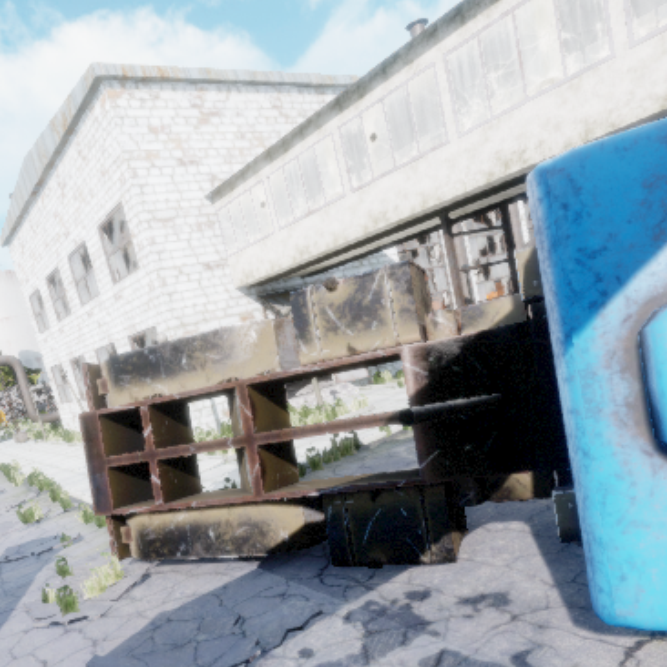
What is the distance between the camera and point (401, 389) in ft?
63.8

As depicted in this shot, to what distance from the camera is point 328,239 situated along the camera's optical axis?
1573 centimetres

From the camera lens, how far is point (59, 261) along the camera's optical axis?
25616 mm

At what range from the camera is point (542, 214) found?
12.1ft

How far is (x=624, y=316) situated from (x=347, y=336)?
335 cm

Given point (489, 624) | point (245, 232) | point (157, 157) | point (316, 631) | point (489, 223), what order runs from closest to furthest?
1. point (489, 624)
2. point (316, 631)
3. point (157, 157)
4. point (245, 232)
5. point (489, 223)

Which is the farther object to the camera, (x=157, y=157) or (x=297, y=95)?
(x=297, y=95)

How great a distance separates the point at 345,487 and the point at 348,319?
1793 millimetres

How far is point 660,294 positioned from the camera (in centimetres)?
329

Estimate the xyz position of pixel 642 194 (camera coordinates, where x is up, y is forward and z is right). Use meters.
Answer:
(0.69, 3.37, 1.60)

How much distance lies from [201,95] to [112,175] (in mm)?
3891

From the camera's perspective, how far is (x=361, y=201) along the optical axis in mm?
14590

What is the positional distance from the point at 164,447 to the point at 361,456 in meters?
4.94

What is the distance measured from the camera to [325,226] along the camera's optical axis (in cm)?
1574

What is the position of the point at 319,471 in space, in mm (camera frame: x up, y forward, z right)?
(-2642, 10808, -281)

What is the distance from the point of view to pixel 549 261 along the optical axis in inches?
144

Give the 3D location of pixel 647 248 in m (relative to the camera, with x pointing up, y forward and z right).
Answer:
(0.41, 3.33, 1.64)

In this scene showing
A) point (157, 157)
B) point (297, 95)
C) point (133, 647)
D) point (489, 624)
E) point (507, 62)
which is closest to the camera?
point (489, 624)

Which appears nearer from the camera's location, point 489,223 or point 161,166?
point 161,166

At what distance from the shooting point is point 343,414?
1649cm

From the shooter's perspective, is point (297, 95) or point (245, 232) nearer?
point (245, 232)

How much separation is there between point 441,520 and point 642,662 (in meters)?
2.30

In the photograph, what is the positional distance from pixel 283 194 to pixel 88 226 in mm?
7309
